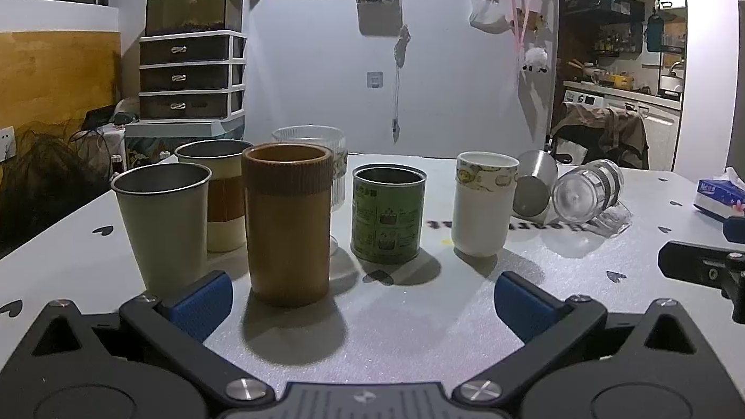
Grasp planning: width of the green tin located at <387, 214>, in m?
I'd say 0.070 m.

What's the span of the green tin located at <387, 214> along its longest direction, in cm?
Maybe 10.8 cm.

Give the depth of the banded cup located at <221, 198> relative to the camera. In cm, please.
That's 36.6 cm.

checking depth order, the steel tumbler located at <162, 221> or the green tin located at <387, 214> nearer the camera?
Should be the steel tumbler.

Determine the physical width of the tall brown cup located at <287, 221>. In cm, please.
Looks like 6.6 cm.

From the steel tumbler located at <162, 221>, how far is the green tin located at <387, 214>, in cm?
It comes to 20.1 cm.

